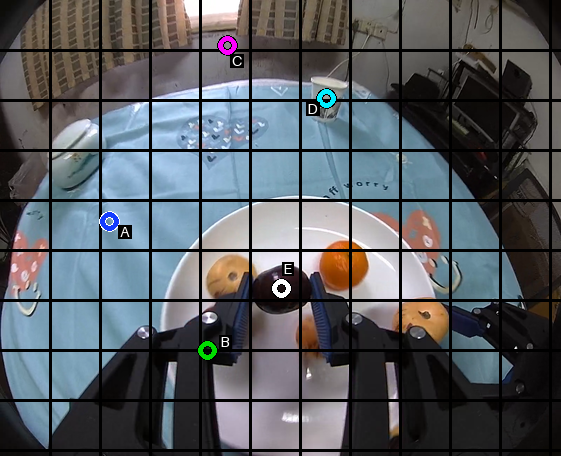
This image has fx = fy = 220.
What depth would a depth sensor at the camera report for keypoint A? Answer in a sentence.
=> It's 22.4 cm away.
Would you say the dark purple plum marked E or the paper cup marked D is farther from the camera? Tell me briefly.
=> The paper cup, I'd say.
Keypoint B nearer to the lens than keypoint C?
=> Yes.
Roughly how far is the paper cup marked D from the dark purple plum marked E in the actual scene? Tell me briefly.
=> About 37.1 cm.
